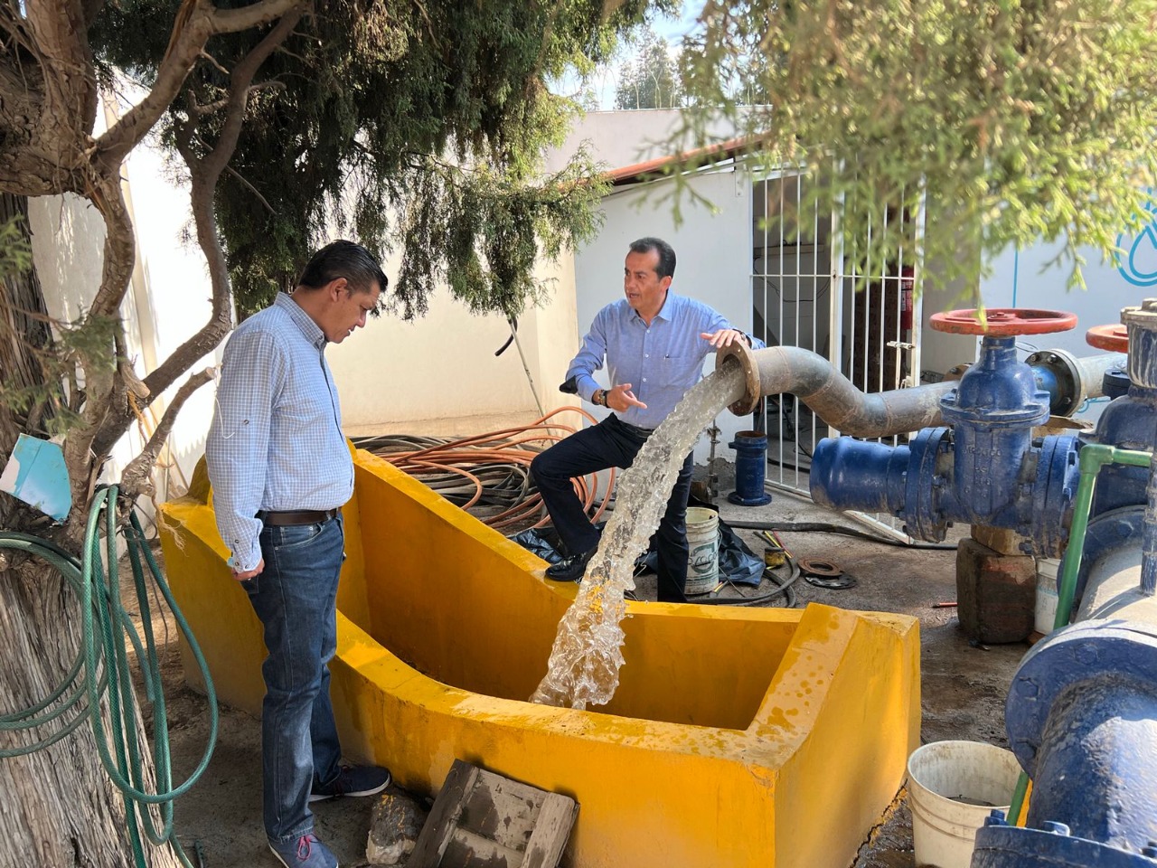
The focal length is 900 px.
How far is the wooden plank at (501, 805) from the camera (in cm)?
266.2
